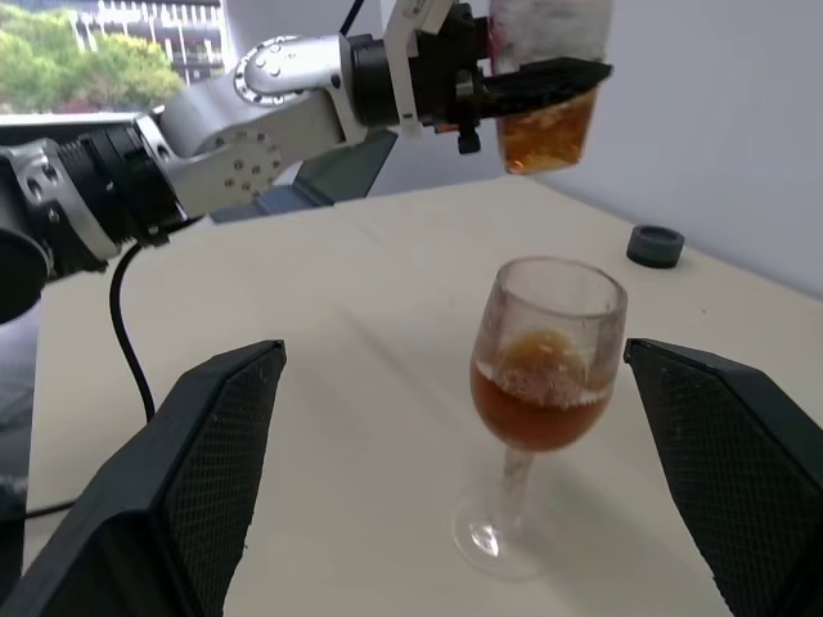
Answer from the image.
**Estimate the drink located at x=533, y=397's real width, not how big it looks in the image. Report lengths in m.**
0.054m

**Length of the straight line joining the bottle located at x=530, y=31 and the drink located at x=533, y=397 in m?**
0.182m

**Between the bottle and the drink located at x=533, y=397, what's closest to the camera?**
The drink

